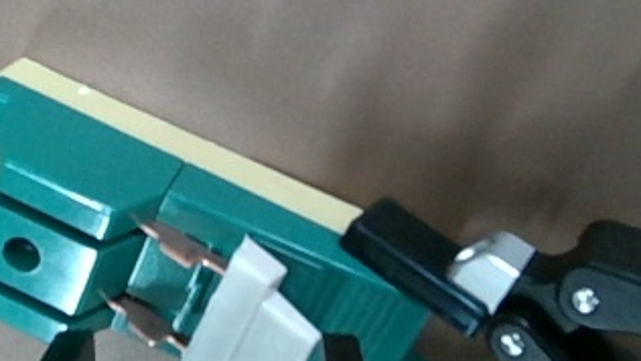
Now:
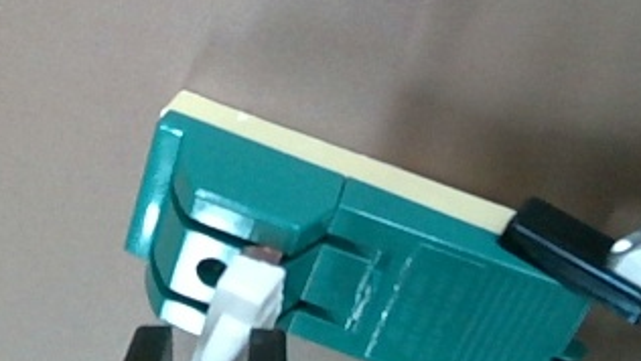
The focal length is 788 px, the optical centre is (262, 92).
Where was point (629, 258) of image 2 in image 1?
[469, 267]
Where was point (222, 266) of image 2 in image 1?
[32, 248]
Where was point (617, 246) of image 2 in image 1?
[462, 254]
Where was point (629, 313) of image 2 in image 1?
[465, 326]
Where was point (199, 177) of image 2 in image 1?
[19, 149]
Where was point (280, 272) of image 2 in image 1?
[95, 259]
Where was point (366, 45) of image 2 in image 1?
[221, 24]
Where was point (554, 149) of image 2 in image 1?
[411, 149]
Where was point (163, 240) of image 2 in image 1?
out of view
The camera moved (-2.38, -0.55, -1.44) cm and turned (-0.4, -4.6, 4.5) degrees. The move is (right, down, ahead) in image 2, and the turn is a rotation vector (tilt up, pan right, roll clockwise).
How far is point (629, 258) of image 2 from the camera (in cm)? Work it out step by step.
Same point in image 1: (469, 267)
Lens distortion: small
Corrected for the turn = (469, 267) rotated by (0.4, 4.6, -4.5) degrees = (551, 246)
Shift in x = 551 - 629 = -78 px
Pixels from centre = 551 - 262 = 289 px
Depth = (focal length * move right - pixels from centre * move ahead) / shift = (788 * (-2.38) - 289 * (-1.44)) / (-78) = (-1875.44 - (-416.16)) / (-78) = -1459.28 / (-78) = 18.7 cm
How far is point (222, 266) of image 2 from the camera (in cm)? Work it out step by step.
Same point in image 1: (32, 248)
Lens distortion: small
Corrected for the turn = (32, 248) rotated by (0.4, 4.6, -4.5) degrees = (112, 254)
Shift in x = 112 - 222 = -110 px
Pixels from centre = 112 - 262 = -150 px
Depth = (focal length * move right - pixels from centre * move ahead) / shift = (788 * (-2.38) - (-150) * (-1.44)) / (-110) = (-1875.44 - 216) / (-110) = -2091.44 / (-110) = 19.0 cm
